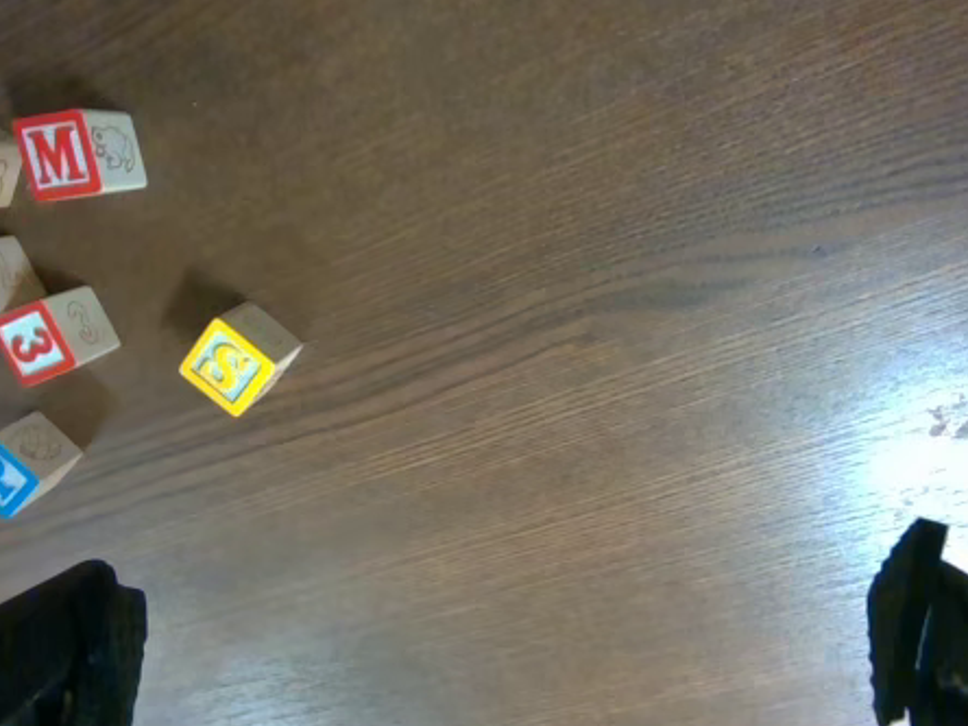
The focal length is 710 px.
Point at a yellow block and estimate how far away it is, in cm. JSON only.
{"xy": [225, 367], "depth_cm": 28.0}
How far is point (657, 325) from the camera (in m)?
0.283
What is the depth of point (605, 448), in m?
0.301
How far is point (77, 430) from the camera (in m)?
0.335
